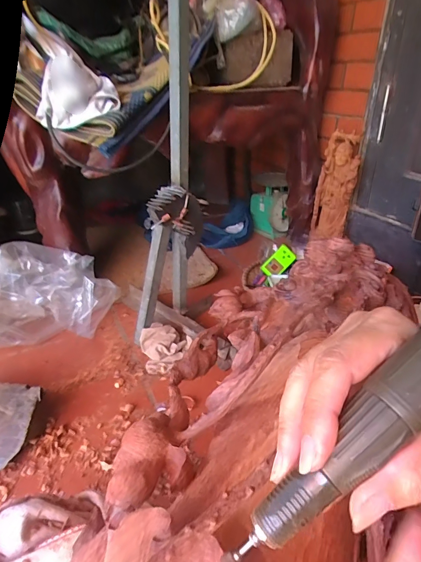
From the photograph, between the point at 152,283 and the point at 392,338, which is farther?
the point at 152,283

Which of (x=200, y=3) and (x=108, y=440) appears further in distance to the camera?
(x=200, y=3)

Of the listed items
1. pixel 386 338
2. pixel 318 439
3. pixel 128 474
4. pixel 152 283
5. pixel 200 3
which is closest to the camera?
pixel 318 439

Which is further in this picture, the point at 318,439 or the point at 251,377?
the point at 251,377

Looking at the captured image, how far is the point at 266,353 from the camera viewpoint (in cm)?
31.5

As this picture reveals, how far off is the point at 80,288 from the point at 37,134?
0.338 meters

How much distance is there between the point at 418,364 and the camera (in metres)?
0.145

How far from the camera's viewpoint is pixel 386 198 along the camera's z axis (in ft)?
3.099

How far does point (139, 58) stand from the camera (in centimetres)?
81.8

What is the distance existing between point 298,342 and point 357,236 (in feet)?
2.450

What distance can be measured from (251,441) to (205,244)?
0.925m

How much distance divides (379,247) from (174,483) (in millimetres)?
888

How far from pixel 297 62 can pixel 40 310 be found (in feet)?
2.903

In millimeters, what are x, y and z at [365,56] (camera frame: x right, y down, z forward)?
(358, -517, 828)

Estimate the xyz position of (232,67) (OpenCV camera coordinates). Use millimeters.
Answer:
(53, -524, 884)

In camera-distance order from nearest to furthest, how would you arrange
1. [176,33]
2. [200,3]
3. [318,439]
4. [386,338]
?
[318,439]
[386,338]
[176,33]
[200,3]

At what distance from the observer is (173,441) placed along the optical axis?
0.300m

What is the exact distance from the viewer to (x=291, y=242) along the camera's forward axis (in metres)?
1.144

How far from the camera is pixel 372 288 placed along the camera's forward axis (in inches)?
17.89

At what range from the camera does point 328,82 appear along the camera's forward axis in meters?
0.918

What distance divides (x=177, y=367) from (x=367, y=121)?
88.7 cm

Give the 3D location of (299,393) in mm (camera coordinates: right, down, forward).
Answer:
(41, 53, 167)

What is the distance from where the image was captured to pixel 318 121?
1001mm
